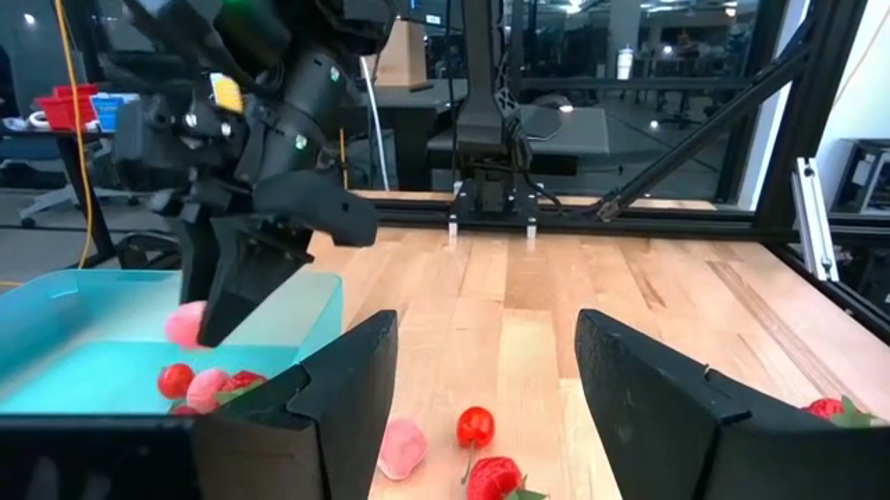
Tap the pale pink fruit at (403, 449) on its right side, camera view. Does the pale pink fruit at (403, 449) end up farther or closer, relative to the red fruit at (177, 375)?
A) closer
B) farther
A
If this image had been mistakenly mirrored left-to-right, on which side of the pale pink fruit at (403, 449) would the red fruit at (177, 375) appear, left or right?
A) left
B) right
B
